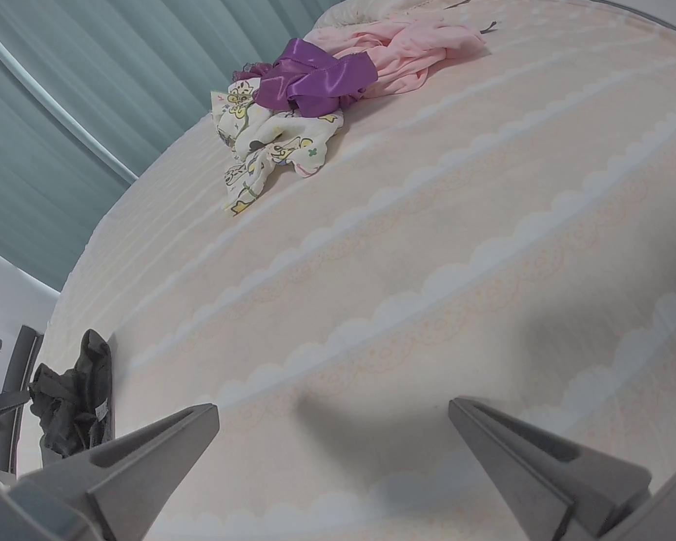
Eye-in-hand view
hey which is further back, pixel (472, 78) or pixel (529, 226)
a. pixel (529, 226)
b. pixel (472, 78)
Answer: b
farther from camera: pixel (161, 293) than pixel (446, 474)?
a. No
b. Yes
Answer: b
how far away is pixel (504, 246) from pixel (472, 78)
a. 0.220 meters
b. 0.089 meters
c. 0.345 meters
d. 0.140 meters
Answer: a
Please compute the straight-line distance between pixel (529, 226) and pixel (446, 474).
a. 0.059 meters
b. 0.029 meters
c. 0.123 meters
Answer: c
Estimate the camera's range to pixel (425, 156).
a. 0.281 meters
b. 0.451 meters
c. 0.110 meters
d. 0.176 meters
Answer: d
What's the z-distance of pixel (504, 246) from the camera?
a. 0.045 meters
b. 0.028 meters
c. 0.072 meters
d. 0.116 meters
Answer: d
